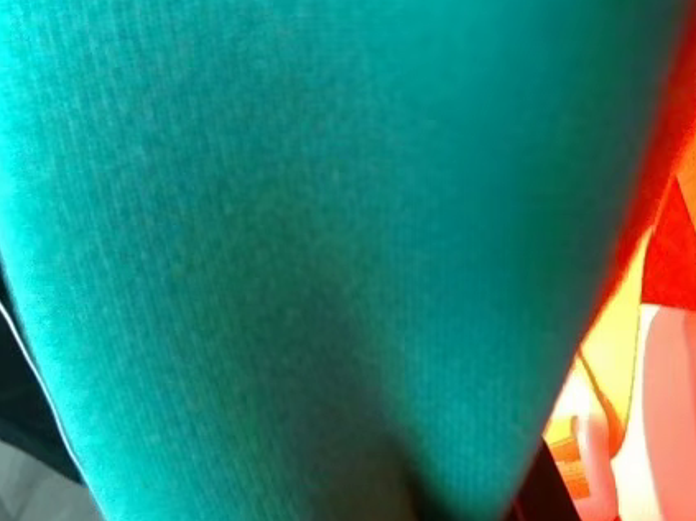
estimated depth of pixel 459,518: 6.2 cm
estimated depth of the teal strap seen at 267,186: 4.8 cm
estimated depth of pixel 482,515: 6.2 cm
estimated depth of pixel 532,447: 6.3 cm
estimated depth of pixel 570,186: 5.5 cm
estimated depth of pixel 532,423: 6.1 cm
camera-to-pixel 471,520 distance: 6.2 cm
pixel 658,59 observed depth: 5.6 cm
